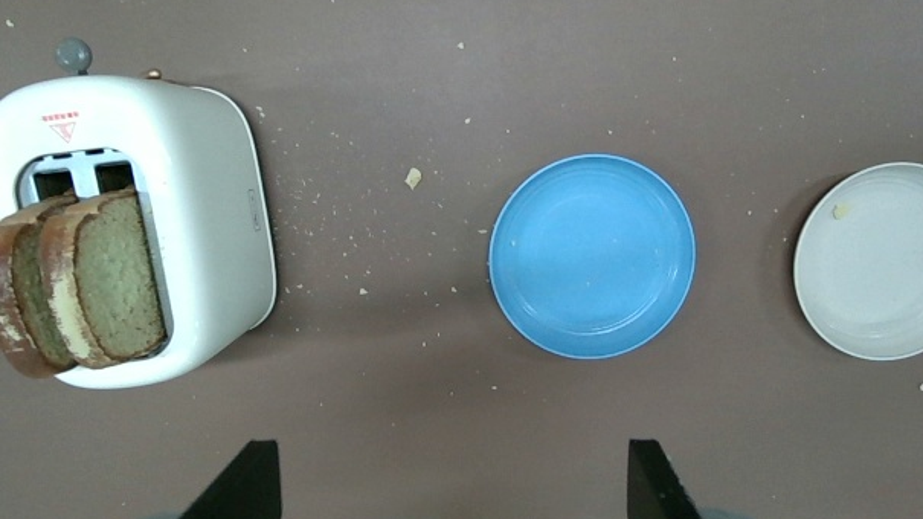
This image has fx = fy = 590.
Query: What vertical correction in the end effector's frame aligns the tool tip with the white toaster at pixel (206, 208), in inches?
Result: Up by 2.1 in.
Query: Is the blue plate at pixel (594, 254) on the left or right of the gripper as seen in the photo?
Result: Right.
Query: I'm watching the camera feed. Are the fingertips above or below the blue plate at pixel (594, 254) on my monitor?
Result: Below.
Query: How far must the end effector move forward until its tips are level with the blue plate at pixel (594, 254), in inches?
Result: ~16.4 in.
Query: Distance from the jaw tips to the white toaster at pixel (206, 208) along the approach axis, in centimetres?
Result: ~27.5 cm.
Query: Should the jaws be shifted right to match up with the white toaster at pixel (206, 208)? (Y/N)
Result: N.
